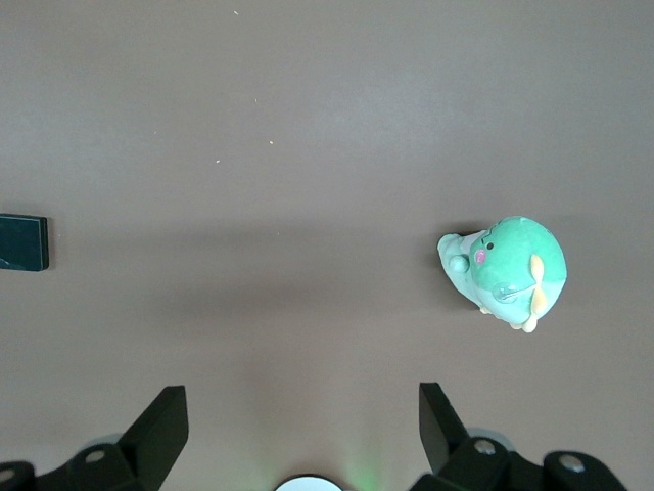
[INFO] pixel (560, 403) depth value: 0.648 m
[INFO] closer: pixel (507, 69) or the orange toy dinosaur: orange toy dinosaur not visible
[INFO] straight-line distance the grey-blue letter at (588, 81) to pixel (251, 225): grey-blue letter not visible
[INFO] pixel (564, 230) z distance from camera: 0.589 m
